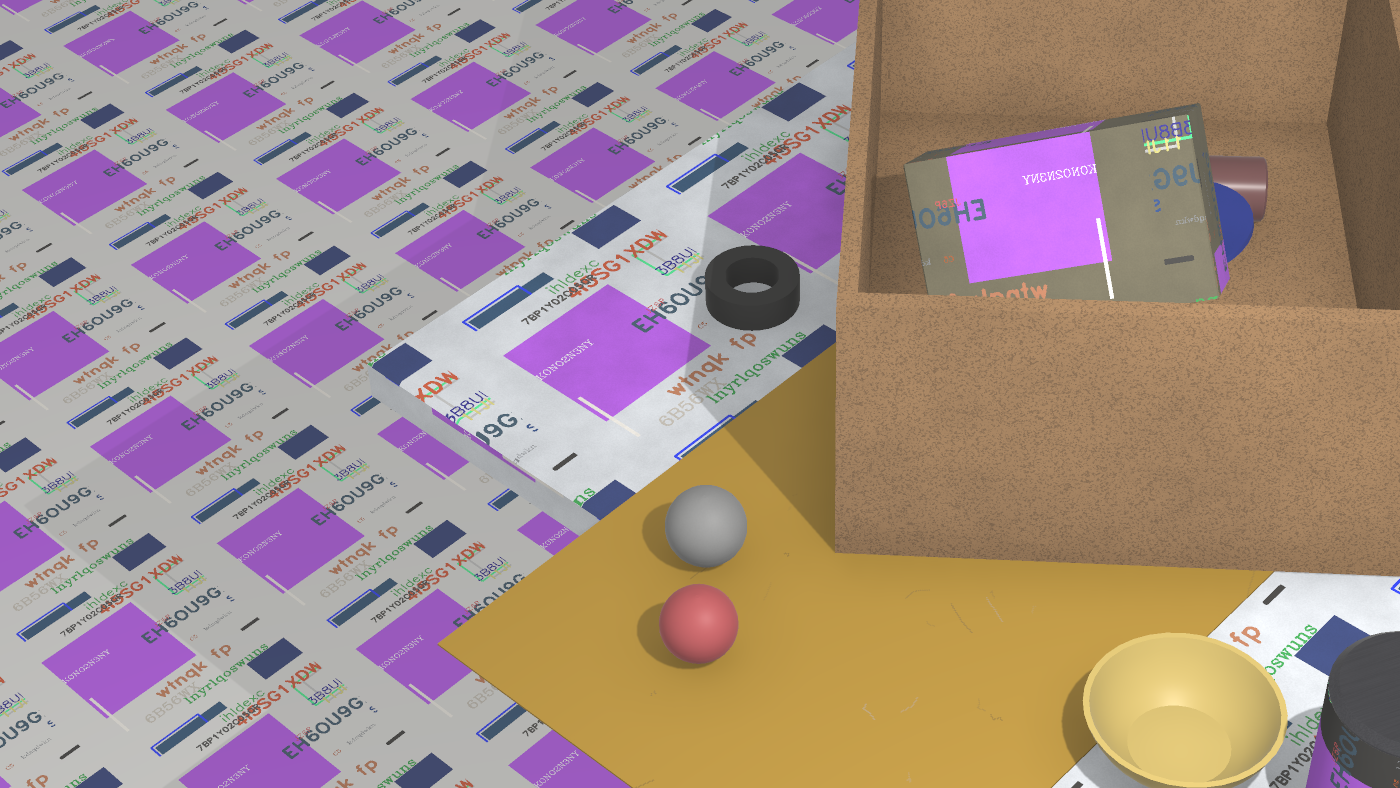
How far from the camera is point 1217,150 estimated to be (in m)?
1.532

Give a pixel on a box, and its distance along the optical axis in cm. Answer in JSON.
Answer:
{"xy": [1074, 213], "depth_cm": 129.9}

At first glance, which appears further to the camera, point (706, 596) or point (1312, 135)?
point (1312, 135)

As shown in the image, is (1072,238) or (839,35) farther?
(839,35)

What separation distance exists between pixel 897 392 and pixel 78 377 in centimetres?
130.8

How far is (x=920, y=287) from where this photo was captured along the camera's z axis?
4.734ft

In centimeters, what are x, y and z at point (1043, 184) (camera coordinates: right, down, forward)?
(18.2, -11.1, 130.1)

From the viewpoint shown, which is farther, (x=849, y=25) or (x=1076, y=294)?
(x=849, y=25)

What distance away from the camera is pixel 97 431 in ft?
7.440

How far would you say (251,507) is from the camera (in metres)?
2.187

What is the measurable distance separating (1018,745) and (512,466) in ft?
1.093

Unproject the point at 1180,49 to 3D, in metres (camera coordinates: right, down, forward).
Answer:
(0.297, -0.213, 1.522)

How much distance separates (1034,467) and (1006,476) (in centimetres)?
1.5

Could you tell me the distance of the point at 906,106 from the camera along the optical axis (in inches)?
61.78

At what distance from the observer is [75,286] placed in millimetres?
2425

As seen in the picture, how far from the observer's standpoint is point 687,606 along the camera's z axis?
1213mm

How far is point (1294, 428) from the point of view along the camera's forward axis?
3.944 ft

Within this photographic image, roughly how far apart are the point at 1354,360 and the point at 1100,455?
0.133 m
